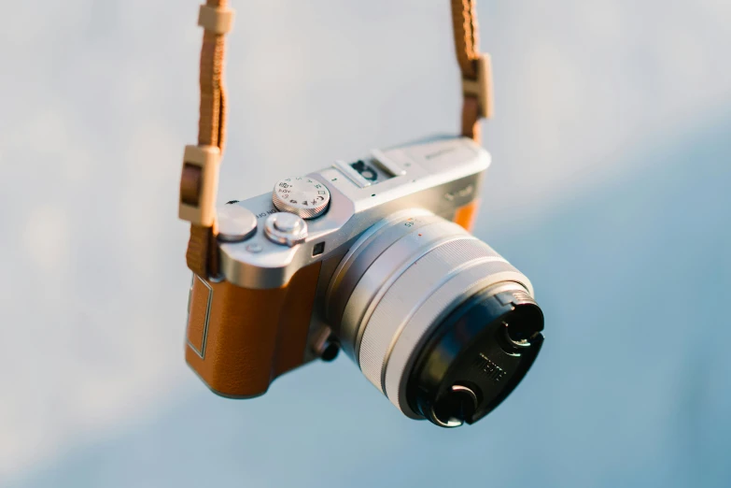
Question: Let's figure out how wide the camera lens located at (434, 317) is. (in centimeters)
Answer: I'd estimate 6.0 cm.

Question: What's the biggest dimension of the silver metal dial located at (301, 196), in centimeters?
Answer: I'd guess 1.9 cm.

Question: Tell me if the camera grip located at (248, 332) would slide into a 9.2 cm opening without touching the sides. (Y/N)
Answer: Y

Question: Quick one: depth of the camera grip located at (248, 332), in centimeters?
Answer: Roughly 48.9 cm.

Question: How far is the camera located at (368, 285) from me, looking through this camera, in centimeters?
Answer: It's 49.6 cm away.

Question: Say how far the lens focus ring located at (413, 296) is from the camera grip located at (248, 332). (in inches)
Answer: Best guess: 2.2 in.

